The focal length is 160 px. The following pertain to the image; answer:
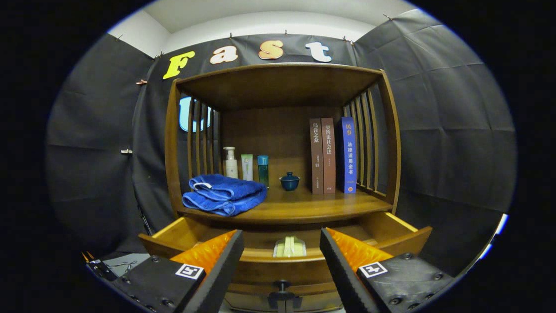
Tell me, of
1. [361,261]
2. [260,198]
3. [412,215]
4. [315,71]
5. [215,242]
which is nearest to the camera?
[361,261]

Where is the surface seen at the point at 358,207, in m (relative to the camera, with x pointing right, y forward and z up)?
(0.184, 0.325, -0.133)

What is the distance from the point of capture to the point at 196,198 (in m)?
0.352

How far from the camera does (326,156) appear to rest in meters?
0.491

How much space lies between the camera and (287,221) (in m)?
0.312

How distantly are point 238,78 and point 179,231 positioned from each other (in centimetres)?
45.1

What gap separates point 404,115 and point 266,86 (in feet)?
2.669

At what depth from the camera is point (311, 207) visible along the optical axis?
366mm

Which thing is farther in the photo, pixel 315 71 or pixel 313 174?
pixel 313 174

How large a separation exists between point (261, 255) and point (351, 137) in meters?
0.448

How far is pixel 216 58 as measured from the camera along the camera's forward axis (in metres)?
1.015

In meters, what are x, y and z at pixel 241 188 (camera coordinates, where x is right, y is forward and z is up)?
(-0.087, 0.377, -0.087)

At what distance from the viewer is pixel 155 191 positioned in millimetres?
1002

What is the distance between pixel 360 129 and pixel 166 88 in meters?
1.397

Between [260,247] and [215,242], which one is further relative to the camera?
[260,247]

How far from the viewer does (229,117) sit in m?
0.669

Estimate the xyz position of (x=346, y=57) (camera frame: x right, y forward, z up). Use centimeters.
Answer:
(54.4, 101.7, 94.2)

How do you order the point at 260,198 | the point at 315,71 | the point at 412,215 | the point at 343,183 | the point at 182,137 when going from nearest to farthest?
the point at 315,71, the point at 260,198, the point at 343,183, the point at 412,215, the point at 182,137

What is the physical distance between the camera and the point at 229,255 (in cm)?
9.0

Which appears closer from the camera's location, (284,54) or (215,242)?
(215,242)

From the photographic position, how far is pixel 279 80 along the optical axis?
1.288ft

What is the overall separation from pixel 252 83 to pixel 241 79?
41 millimetres

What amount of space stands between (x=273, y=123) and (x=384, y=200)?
51.8 centimetres
